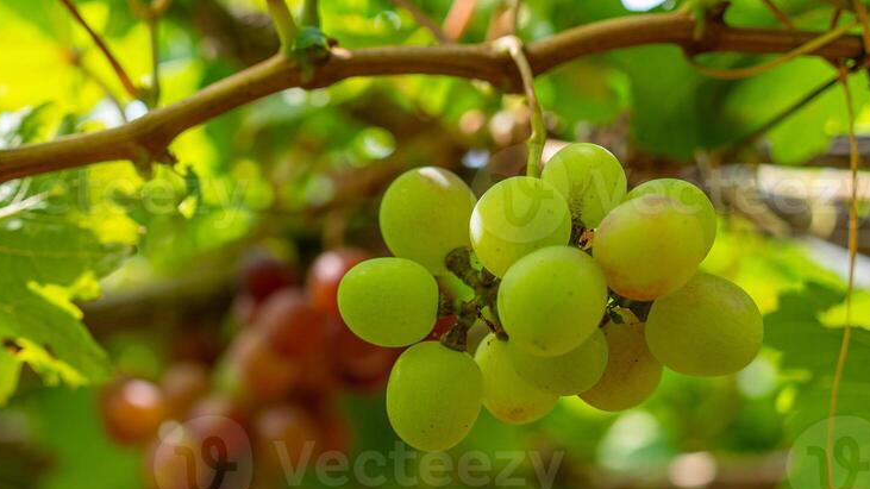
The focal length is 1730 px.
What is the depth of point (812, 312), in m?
0.49
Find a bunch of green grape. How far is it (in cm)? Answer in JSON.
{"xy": [542, 293], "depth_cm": 32.1}
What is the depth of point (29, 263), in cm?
43.9
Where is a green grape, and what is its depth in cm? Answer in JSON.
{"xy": [650, 246], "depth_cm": 32.7}
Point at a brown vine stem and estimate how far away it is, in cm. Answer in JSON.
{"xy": [129, 142], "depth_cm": 39.9}
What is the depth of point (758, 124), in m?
0.53
